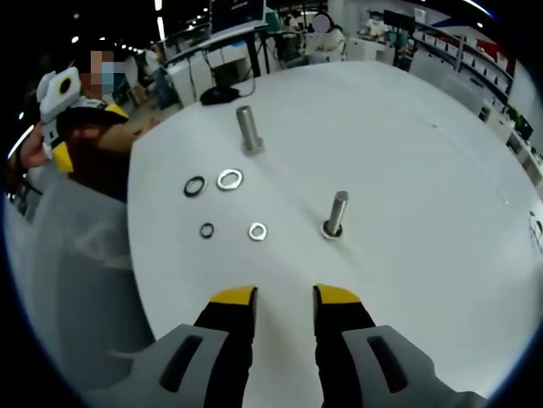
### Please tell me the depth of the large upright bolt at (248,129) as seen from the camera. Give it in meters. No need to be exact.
Approximately 0.21 meters.

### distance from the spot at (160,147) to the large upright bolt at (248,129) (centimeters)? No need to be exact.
Approximately 23 centimeters.

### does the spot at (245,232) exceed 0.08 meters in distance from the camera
Yes.

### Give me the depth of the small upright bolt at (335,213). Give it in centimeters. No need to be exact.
Approximately 13 centimeters.

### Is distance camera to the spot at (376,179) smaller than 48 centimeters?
Yes.

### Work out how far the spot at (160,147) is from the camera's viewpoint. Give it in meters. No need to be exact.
Approximately 0.30 meters.

